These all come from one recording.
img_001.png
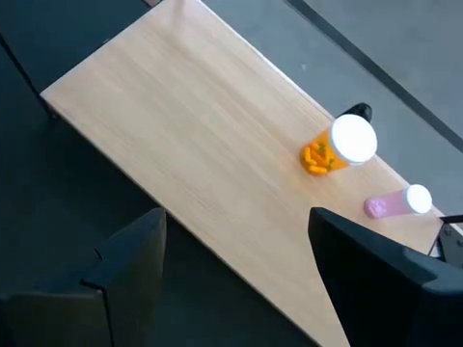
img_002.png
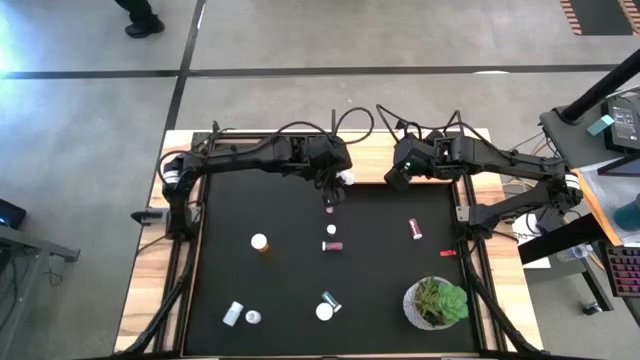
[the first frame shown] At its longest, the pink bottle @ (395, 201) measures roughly 0.06 m.
